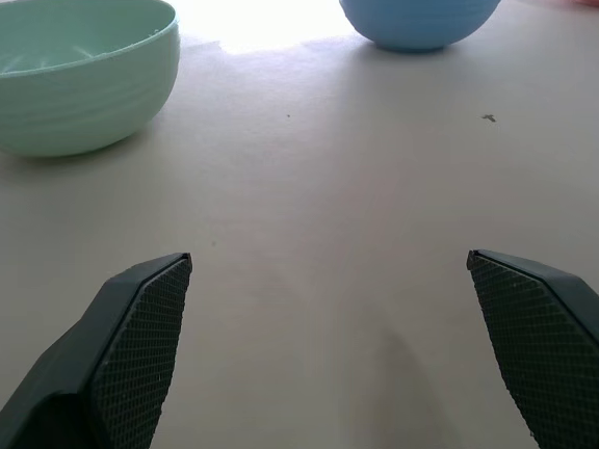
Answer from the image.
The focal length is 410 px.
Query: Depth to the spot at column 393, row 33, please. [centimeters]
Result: around 29.3 centimetres
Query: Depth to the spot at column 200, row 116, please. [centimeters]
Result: around 25.0 centimetres
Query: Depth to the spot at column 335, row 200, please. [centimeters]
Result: around 18.4 centimetres
